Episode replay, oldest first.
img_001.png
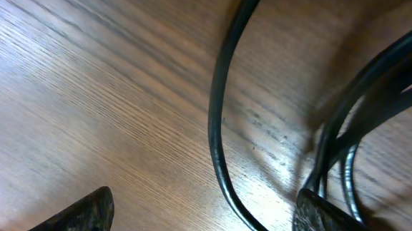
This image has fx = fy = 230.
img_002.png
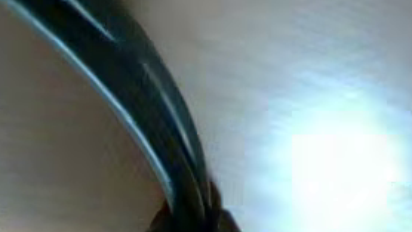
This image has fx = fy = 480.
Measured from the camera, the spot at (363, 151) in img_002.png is 9.6 cm away.
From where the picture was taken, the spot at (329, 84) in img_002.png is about 8.7 cm away.
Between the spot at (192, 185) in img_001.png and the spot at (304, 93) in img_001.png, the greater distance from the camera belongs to the spot at (192, 185) in img_001.png.
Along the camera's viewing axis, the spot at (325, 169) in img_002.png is 9.7 cm out.
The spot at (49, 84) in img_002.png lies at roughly 7.9 cm from the camera.
